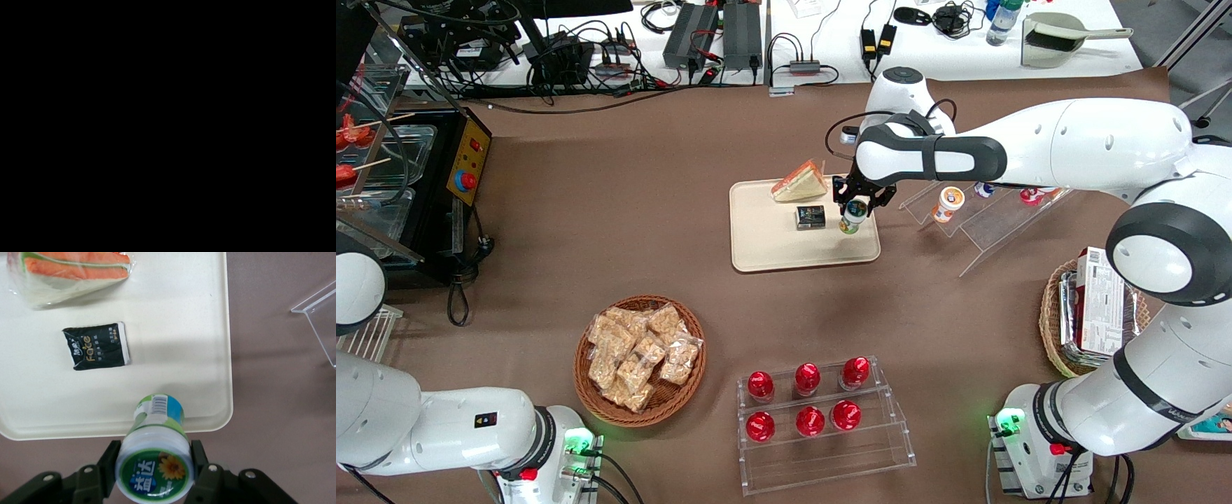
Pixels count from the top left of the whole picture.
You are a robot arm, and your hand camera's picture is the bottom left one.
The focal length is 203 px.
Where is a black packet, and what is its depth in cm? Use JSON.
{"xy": [98, 347], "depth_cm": 24.9}
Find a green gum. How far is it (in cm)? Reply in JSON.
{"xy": [155, 457], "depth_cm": 13.1}
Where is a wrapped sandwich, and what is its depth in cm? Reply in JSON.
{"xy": [66, 270], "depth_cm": 17.1}
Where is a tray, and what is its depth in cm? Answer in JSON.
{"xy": [178, 315], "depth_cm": 25.5}
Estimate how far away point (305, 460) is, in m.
0.302
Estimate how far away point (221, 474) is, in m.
0.101
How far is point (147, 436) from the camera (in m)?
0.135
